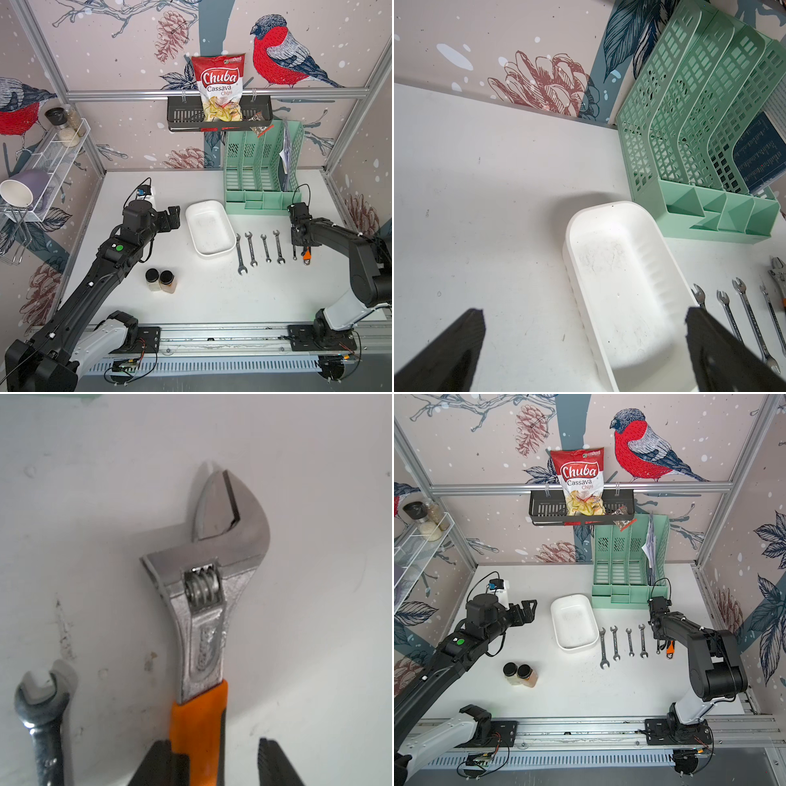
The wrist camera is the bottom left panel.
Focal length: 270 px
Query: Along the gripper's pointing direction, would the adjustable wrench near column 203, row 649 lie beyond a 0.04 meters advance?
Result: no
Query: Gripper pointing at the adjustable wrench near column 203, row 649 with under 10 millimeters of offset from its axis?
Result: no
